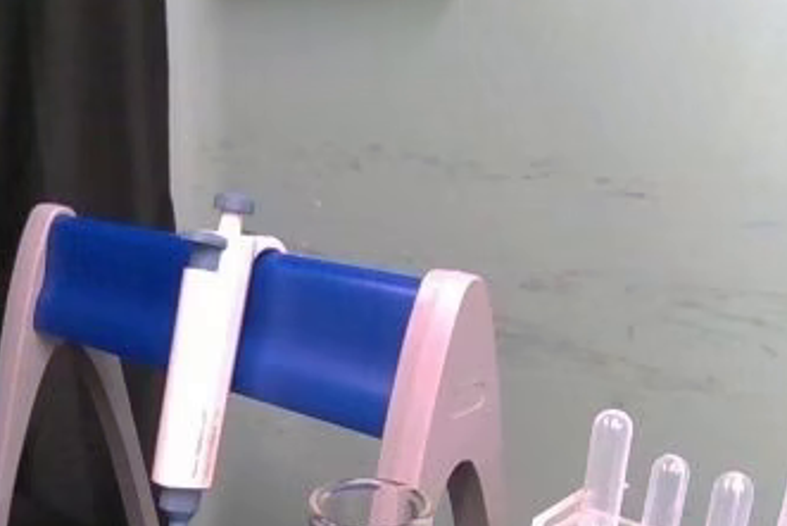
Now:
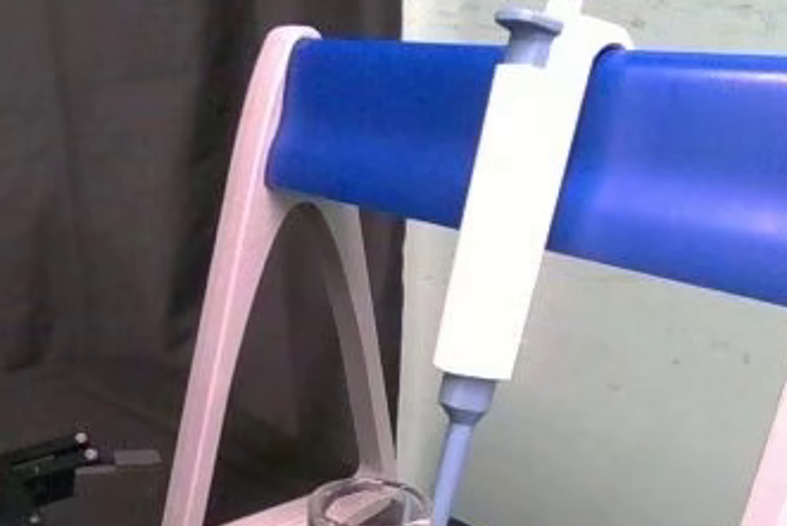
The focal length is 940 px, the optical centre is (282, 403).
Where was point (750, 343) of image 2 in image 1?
hidden
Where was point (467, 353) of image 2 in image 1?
[174, 472]
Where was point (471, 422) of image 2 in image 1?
[185, 519]
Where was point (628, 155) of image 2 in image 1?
[282, 329]
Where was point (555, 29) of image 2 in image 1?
[221, 245]
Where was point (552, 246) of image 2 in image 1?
[237, 390]
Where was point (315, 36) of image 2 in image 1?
[70, 214]
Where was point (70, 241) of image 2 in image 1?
out of view
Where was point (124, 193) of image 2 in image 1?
out of view
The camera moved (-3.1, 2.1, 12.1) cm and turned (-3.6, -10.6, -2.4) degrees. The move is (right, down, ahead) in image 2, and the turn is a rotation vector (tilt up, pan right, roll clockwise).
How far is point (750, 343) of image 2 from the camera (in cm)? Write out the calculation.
In image 1: hidden, so can't triangulate
Depth: about 69.5 cm
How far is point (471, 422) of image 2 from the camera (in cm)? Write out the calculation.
In image 1: (185, 519)
Lens distortion: small
With the camera's turn undone = (185, 519) rotated by (3.6, 10.6, 2.4) degrees = (356, 459)
Shift in x = 356 - 471 = -115 px
Pixels from centre = 356 - 282 = 74 px
Depth = (focal length * move right - pixels from centre * move ahead) / shift = (940 * (-3.1) - 74 * 12.1) / (-115) = (-2914 - 895.4) / (-115) = -3809.4 / (-115) = 33.1 cm
